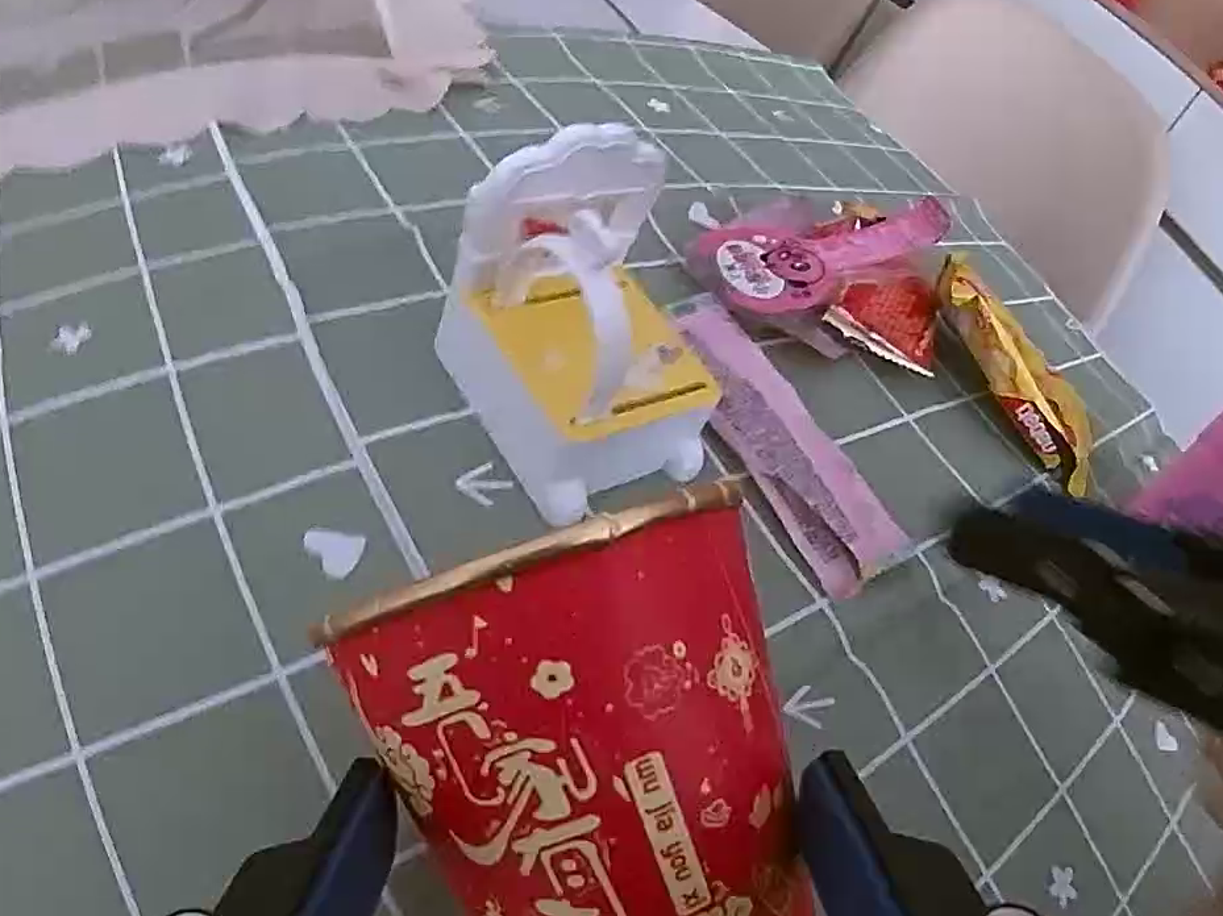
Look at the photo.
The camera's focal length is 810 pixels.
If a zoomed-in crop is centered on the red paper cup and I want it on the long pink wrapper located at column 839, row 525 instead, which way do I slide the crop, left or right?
right

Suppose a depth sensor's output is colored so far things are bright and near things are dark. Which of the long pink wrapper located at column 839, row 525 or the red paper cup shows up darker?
the red paper cup

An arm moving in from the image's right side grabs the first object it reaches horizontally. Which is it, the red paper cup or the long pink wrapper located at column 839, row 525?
the long pink wrapper

